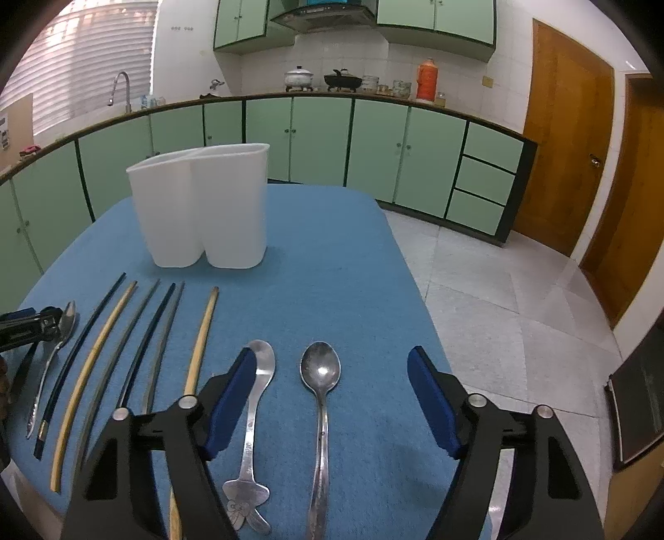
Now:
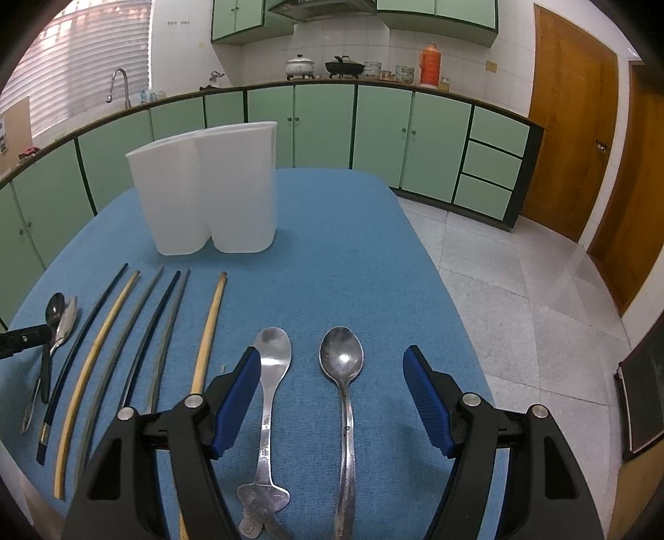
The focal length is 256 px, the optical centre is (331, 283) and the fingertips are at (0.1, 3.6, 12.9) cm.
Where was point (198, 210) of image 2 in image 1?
[193, 226]
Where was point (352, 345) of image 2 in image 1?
[331, 359]
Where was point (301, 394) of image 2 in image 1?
[282, 401]
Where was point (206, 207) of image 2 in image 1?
[200, 224]
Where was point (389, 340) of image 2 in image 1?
[365, 354]
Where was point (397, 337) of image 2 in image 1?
[374, 351]
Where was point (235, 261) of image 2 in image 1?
[226, 276]
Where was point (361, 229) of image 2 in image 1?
[346, 247]
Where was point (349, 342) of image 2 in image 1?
[328, 356]
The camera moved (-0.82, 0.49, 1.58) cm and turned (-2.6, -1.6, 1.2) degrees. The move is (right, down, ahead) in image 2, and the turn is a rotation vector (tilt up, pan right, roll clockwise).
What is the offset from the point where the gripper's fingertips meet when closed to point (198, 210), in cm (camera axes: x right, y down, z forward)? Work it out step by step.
Match in image 1: (193, 226)
Lens distortion: too large to triangulate
Depth by eye: about 22.3 cm
Right of the camera: about -13.3 cm
Down from the camera: about -7.3 cm
From the fingertips = (right, down, depth) - fingertips = (-13.3, -7.3, 22.3) - (0.1, 3.6, 12.9) = (-13.4, -10.9, 9.4) cm
Between the fingers? no
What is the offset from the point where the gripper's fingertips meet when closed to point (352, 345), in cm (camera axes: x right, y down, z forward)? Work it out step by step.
Match in image 1: (331, 359)
Lens distortion: too large to triangulate
Depth by eye: about 16.1 cm
Right of the camera = (x - centre x) * depth / focal length = (352 - 331) * 16.1 / 256 = 1.3 cm
Down from the camera = (y - centre y) * depth / focal length = (345 - 283) * 16.1 / 256 = 3.9 cm
From the fingertips = (right, down, depth) - fingertips = (1.3, 3.9, 16.1) - (0.1, 3.6, 12.9) = (1.2, 0.3, 3.2) cm
Between the fingers? no
